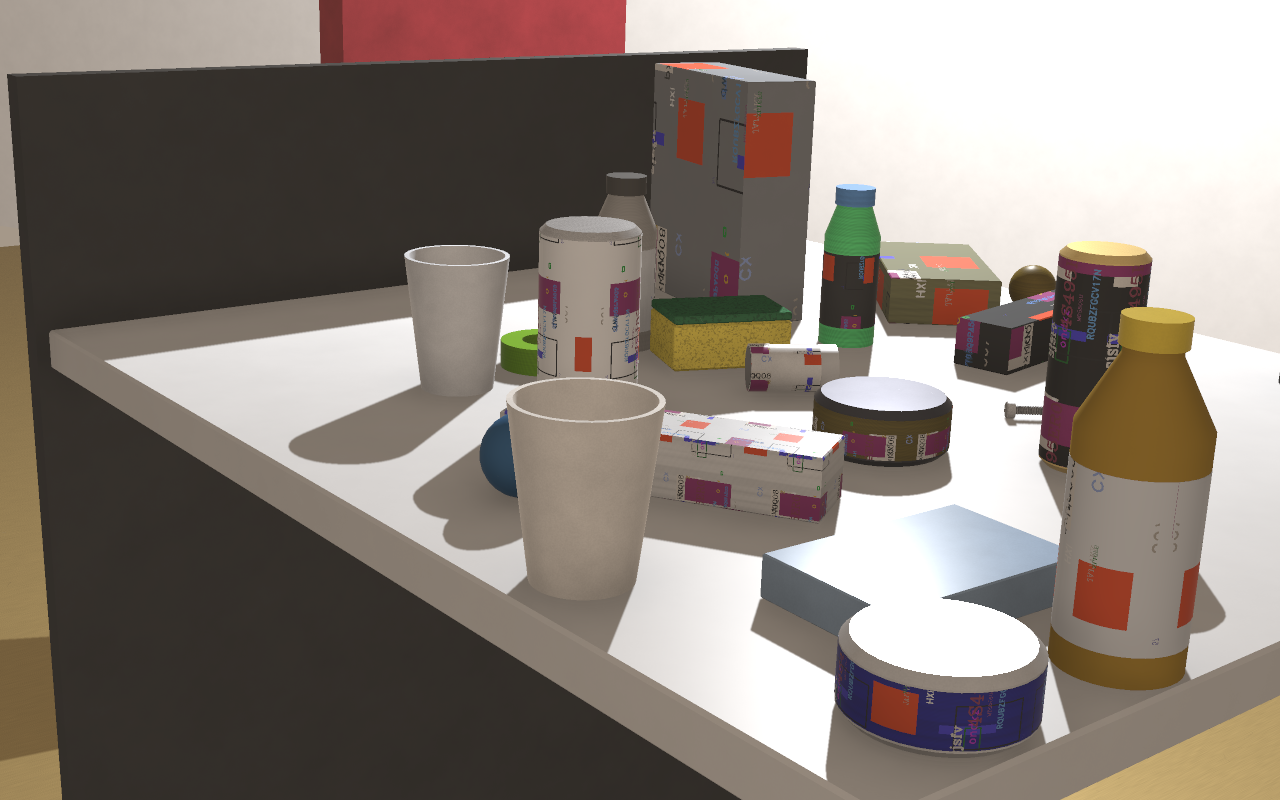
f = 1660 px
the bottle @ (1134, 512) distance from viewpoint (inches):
27.2
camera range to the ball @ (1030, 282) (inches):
54.4
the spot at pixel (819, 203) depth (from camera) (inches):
162.7
